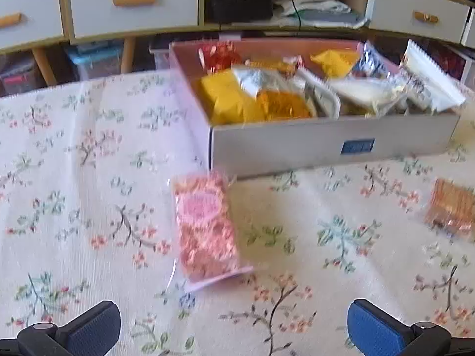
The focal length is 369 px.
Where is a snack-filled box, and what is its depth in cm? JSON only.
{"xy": [333, 146], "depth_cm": 28.7}
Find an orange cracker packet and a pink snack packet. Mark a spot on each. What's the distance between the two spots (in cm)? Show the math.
Orange cracker packet: at (449, 205), depth: about 24.6 cm
Pink snack packet: at (205, 228), depth: about 21.7 cm
Gap across the image: about 18.1 cm
Depth gap = 24.6 - 21.7 = 2.9 cm
Total distance = sqrt(gap across the image^2 + depth gap^2) = sqrt(18.1^2 + 2.9^2) = 18.3 cm
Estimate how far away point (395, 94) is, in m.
0.284
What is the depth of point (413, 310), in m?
0.203
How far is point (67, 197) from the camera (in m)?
0.266
